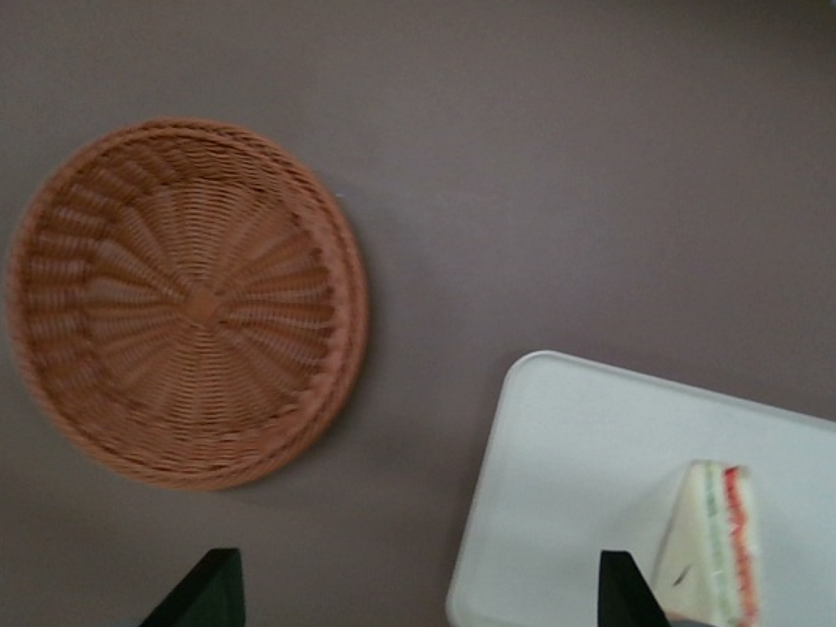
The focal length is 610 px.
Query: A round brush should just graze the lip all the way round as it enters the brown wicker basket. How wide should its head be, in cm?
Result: 27.3 centimetres.
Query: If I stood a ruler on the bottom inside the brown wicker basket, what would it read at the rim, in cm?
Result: 4.5 centimetres.
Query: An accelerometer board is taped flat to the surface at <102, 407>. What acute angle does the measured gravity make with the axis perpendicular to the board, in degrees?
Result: 54 deg.
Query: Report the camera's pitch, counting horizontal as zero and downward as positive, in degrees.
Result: 84 deg.
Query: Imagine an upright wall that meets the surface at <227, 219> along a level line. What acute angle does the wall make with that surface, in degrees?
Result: 89 deg.
